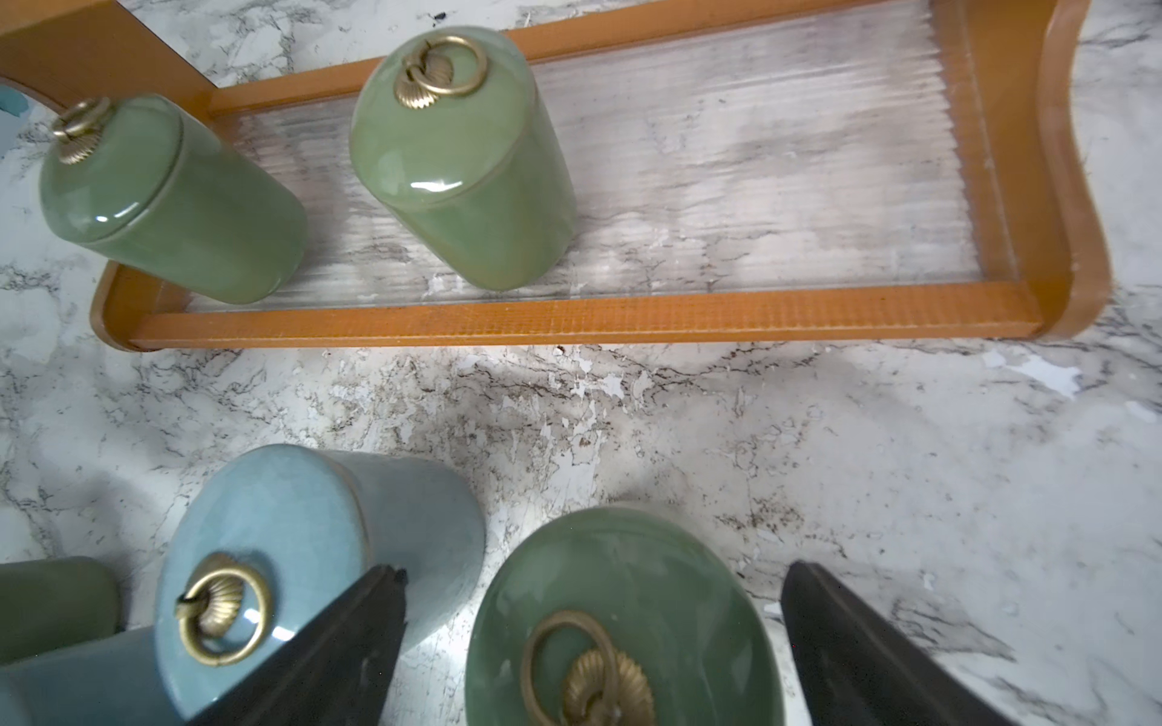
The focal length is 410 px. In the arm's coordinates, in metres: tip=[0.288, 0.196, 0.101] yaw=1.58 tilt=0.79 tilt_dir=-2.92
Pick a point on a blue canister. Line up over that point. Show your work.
Blue canister: pixel (300, 515)
Where the gripper would land: (588, 589)
Offset right in the picture ≈ -0.088 m
Offset up in the picture ≈ 0.014 m
Picture right, in the arm's axes = (cos(yaw), sin(yaw)) = (cos(1.58), sin(1.58)) = (-0.009, 1.000)
Picture up, in the arm's axes = (-sin(yaw), cos(yaw)) = (-1.000, -0.009)
Move = offset right · picture right + offset up · picture up = -0.088 · (-0.009, 1.000) + 0.014 · (-1.000, -0.009) = (-0.013, -0.088) m
Target = tip + move = (0.288, 0.196) + (-0.013, -0.088) = (0.275, 0.108) m
Length of the move = √((-0.013)² + (-0.088)²) = 0.089 m
Lined up already (within 0.02 m)? 0.089 ≥ 0.02, so no
